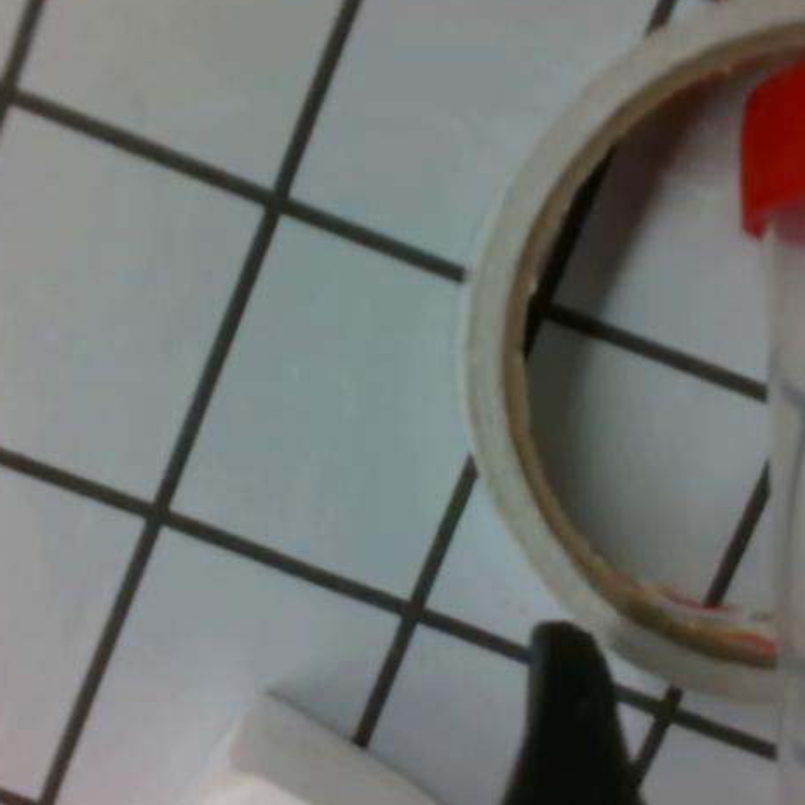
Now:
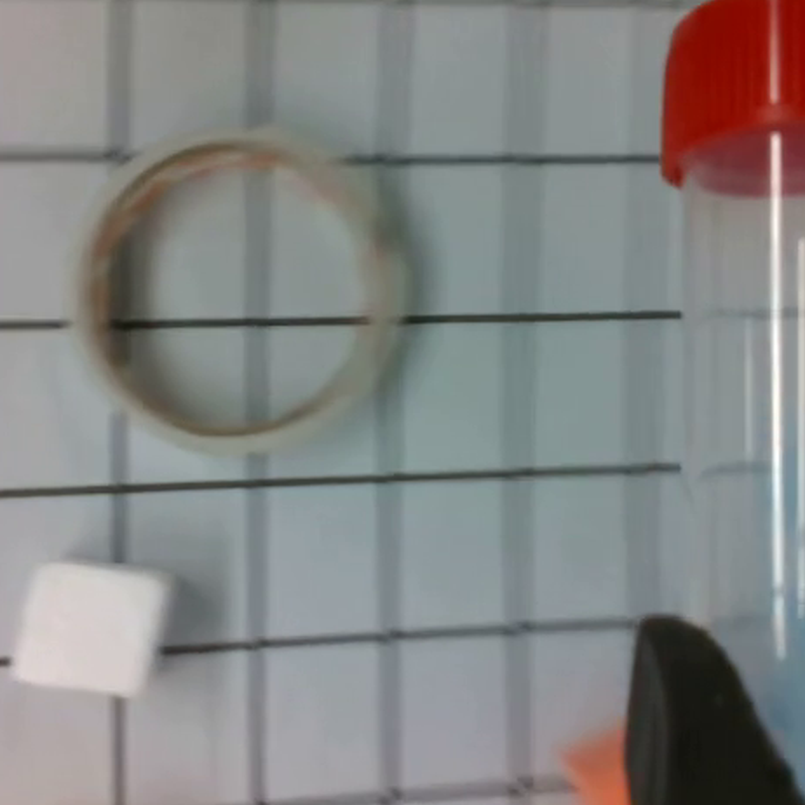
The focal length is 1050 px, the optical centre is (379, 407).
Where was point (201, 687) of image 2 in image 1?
out of view
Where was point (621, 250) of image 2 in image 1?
out of view
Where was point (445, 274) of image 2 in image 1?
out of view
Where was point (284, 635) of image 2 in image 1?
out of view
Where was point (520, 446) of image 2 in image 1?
out of view
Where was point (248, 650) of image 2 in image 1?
out of view
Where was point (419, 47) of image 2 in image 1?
out of view
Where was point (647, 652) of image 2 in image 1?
on the gripper
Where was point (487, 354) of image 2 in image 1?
out of view
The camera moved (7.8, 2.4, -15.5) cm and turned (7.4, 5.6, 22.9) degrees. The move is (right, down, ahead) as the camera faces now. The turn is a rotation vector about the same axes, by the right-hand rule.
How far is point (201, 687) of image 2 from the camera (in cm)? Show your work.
Same point in image 1: out of view, so can't triangulate
Depth ≈ 34.6 cm
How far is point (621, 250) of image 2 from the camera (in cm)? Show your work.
Same point in image 1: out of view, so can't triangulate
Depth ≈ 35.7 cm
